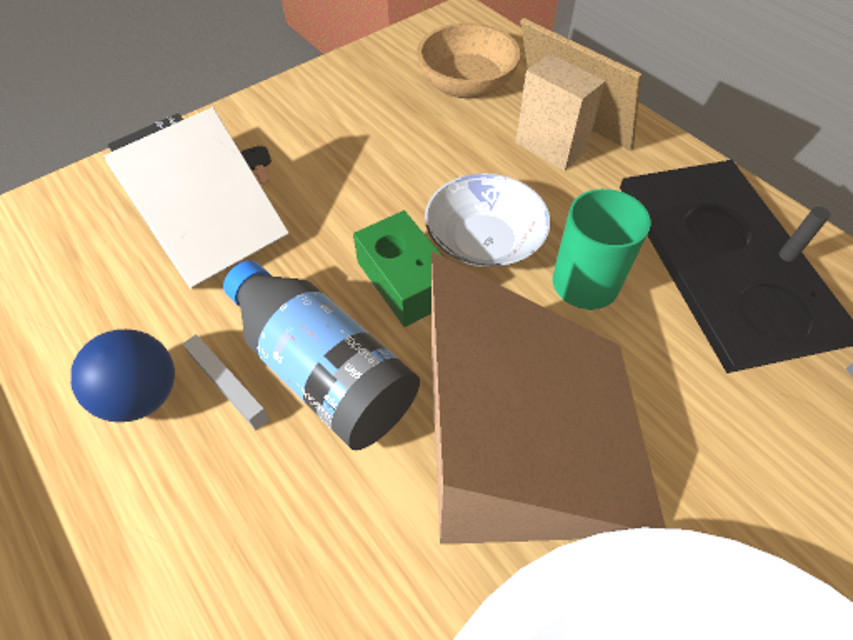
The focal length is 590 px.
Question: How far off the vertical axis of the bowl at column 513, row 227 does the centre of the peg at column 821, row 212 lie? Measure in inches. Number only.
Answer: 9

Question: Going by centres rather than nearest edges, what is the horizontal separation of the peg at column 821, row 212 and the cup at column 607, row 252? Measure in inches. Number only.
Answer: 6

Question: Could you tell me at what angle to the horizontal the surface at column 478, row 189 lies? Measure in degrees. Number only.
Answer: 47

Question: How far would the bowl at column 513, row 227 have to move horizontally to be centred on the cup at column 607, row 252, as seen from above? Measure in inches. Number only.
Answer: 3

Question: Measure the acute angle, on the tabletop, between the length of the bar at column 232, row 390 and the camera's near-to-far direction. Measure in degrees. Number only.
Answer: 44

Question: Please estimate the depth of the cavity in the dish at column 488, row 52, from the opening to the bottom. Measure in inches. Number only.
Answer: 1

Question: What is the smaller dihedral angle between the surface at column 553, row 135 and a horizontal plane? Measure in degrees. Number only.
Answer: 90

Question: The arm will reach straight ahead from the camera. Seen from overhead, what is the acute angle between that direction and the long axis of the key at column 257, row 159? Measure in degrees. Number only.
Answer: 22

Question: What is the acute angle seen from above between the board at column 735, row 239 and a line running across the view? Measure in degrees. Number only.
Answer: 77

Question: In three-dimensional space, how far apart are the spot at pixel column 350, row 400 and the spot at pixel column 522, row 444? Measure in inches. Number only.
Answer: 4

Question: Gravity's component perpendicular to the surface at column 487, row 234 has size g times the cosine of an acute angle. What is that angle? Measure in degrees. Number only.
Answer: 0

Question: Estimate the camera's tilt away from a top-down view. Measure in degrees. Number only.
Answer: 33

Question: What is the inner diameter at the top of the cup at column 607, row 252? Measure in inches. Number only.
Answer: 2

